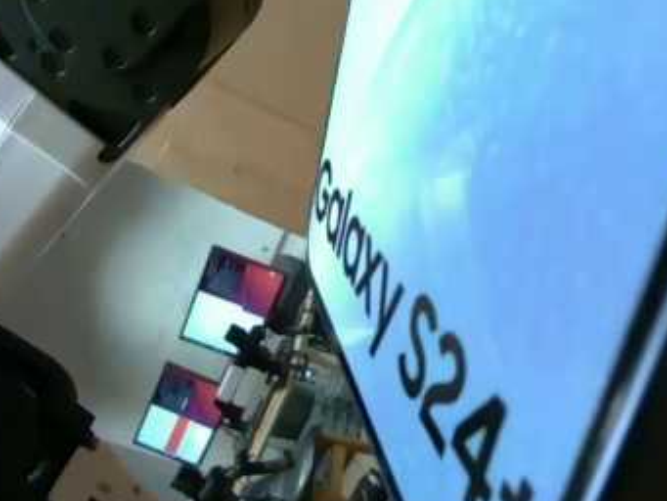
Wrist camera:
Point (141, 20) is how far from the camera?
17.5 centimetres.

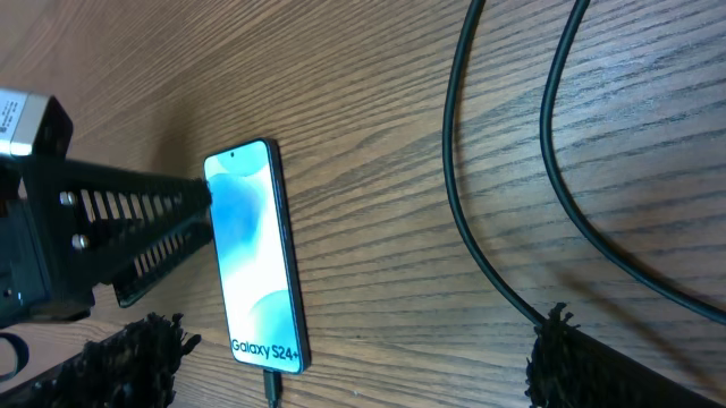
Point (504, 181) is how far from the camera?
17.0 centimetres.

